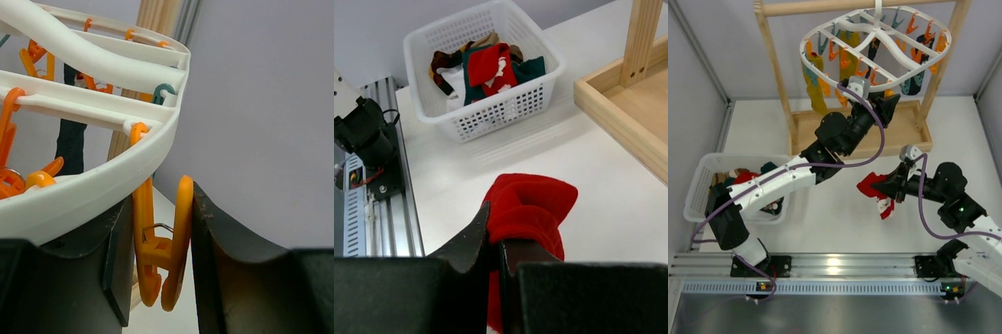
sideways offset of the orange clip at (167, 242) from fingertips = Right 3 mm.
